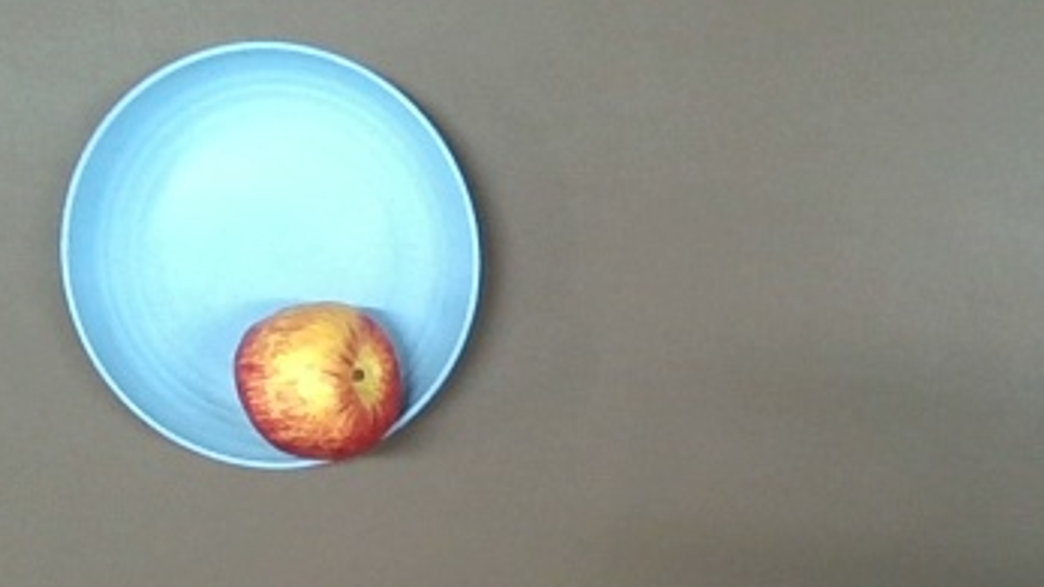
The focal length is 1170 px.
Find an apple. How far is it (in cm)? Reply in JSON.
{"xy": [317, 371], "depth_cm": 52.4}
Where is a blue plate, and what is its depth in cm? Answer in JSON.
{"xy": [263, 176], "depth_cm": 56.1}
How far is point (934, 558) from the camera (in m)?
0.60
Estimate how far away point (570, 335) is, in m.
0.58
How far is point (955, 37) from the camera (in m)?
0.55
